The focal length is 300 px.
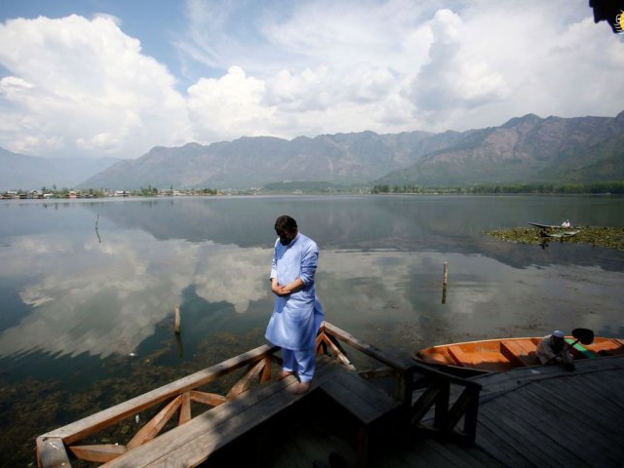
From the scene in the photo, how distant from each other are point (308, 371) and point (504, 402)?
210 inches

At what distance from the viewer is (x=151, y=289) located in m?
22.7

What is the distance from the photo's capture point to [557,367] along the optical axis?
898 centimetres

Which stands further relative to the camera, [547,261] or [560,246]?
[560,246]

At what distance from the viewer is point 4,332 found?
15.6 meters

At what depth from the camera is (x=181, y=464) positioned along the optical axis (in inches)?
139

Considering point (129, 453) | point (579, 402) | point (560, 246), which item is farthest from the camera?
point (560, 246)

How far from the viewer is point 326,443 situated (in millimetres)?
4990

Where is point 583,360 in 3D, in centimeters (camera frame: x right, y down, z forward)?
(827, 386, 949)

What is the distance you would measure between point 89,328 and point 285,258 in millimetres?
17005

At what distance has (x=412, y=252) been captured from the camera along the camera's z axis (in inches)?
1481

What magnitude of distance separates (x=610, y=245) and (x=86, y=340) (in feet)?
183

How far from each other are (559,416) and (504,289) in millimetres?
19269

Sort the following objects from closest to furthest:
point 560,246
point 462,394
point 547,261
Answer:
1. point 462,394
2. point 547,261
3. point 560,246

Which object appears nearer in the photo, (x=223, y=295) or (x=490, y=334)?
(x=490, y=334)

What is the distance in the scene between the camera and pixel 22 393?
36.1ft

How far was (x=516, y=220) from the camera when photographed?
70.0m

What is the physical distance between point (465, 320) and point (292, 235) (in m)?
17.0

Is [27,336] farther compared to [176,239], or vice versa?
[176,239]

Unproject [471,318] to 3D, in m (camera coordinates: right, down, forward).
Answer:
(9.55, 5.08, 18.46)

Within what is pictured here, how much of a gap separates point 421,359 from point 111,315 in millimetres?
17465

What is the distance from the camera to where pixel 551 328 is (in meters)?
17.3

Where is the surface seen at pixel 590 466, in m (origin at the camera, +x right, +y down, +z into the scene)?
(4.97, 4.17, 5.57)
